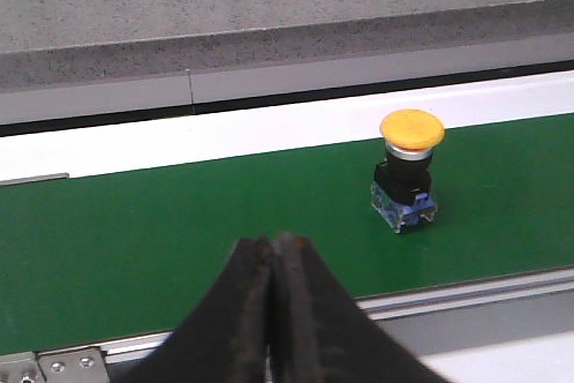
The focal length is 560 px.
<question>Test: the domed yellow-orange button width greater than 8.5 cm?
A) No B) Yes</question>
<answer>A)</answer>
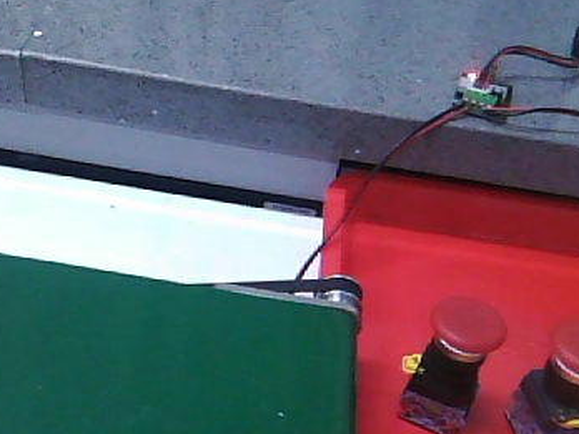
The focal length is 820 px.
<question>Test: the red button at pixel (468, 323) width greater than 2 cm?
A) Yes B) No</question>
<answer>A)</answer>
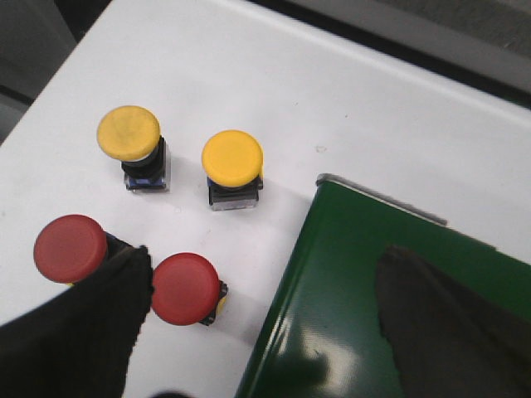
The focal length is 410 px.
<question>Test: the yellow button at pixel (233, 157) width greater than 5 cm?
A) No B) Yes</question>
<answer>A)</answer>
